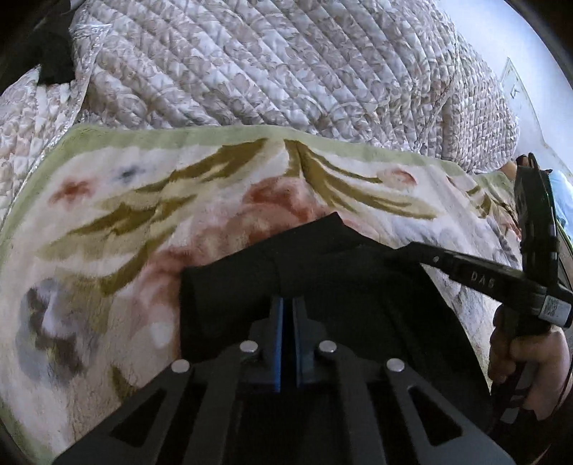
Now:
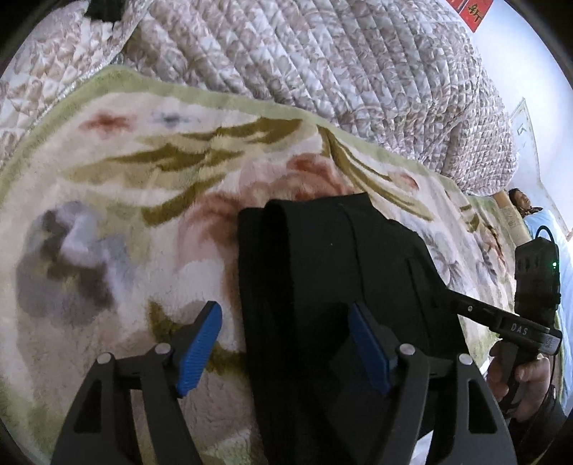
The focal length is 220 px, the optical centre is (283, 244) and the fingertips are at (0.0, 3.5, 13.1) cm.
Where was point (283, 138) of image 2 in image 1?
[243, 166]
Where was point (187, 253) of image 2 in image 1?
[139, 318]
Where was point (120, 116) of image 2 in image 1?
[82, 180]
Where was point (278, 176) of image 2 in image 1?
[232, 215]
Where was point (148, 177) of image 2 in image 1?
[103, 245]
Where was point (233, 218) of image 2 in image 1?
[179, 277]
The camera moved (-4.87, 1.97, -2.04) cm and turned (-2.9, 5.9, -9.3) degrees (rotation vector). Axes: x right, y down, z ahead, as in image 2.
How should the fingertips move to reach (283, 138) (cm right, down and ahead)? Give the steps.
Same point in image 1: (243, 166)
Lens distortion: small
Corrected for the turn = (243, 166) rotated by (2.9, -5.9, 9.3) degrees = (233, 144)
Shift in x = 233 - 283 = -50 px
Pixels from centre = 233 - 283 = -50 px
Depth = (focal length × move right - pixels from centre × move ahead) / shift = (220 × (-4.87) - (-50) × (-2.04)) / (-50) = (-1071.4 - 102) / (-50) = -1173.4 / (-50) = 23.5 cm
Right of the camera ≈ 0.1 cm
Down from the camera ≈ -12.4 cm
From the fingertips = (right, down, depth) - fingertips = (0.1, -12.4, 23.5) - (0.0, 3.5, 13.1) = (0.1, -15.9, 10.4) cm
Is that point where the fingertips would close? no
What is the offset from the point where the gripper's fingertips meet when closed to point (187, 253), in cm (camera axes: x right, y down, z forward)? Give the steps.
Same point in image 1: (139, 318)
Lens distortion: too large to triangulate
Depth by eye ≈ 11.9 cm
Right of the camera ≈ -5.6 cm
Down from the camera ≈ 0.5 cm
From the fingertips = (right, down, depth) - fingertips = (-5.6, 0.5, 11.9) - (0.0, 3.5, 13.1) = (-5.6, -3.0, -1.2) cm
Is that point where the fingertips would close? no
